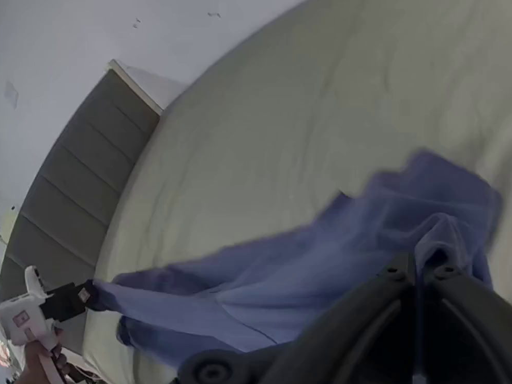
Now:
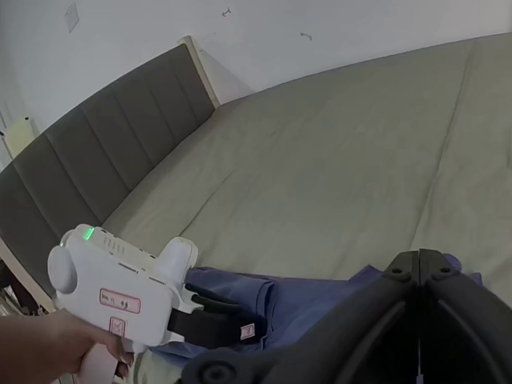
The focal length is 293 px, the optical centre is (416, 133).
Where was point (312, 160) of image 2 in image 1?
[224, 137]
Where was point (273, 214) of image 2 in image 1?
[197, 201]
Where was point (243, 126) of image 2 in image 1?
[178, 123]
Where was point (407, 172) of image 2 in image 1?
[293, 122]
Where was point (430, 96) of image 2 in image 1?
[324, 34]
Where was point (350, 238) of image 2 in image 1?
[247, 205]
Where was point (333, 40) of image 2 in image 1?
[241, 8]
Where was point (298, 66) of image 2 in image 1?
[218, 45]
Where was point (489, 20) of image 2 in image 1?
out of view
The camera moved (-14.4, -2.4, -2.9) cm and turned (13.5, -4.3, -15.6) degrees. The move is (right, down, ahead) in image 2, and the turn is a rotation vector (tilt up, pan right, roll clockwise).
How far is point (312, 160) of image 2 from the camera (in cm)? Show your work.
In image 1: (224, 137)
Lens distortion: too large to triangulate
Depth: about 56.2 cm
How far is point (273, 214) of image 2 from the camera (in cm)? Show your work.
In image 1: (197, 201)
Lens distortion: too large to triangulate
Depth: about 44.3 cm
